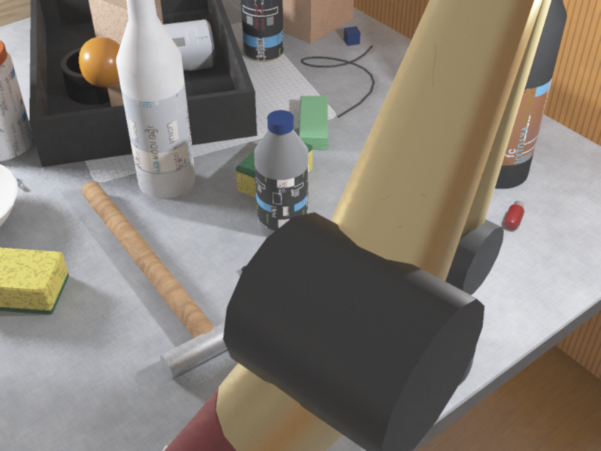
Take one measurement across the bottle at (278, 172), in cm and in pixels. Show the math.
True span ≈ 6.0 cm
Opposite edges: (255, 173), (307, 171)
Span in the image = √((307 - 255)² + (173 - 171)²) = 52 px
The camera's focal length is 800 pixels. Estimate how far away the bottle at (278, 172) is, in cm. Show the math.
Depth = focal length × true span / span in the image = 800 × 6.0 / 52 = 92.3 cm
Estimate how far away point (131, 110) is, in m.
0.955
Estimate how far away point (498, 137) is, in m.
0.645
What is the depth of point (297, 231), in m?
0.312
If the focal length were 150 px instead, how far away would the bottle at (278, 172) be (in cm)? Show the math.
Depth = focal length × true span / span in the image = 150 × 6.0 / 52 = 17.3 cm
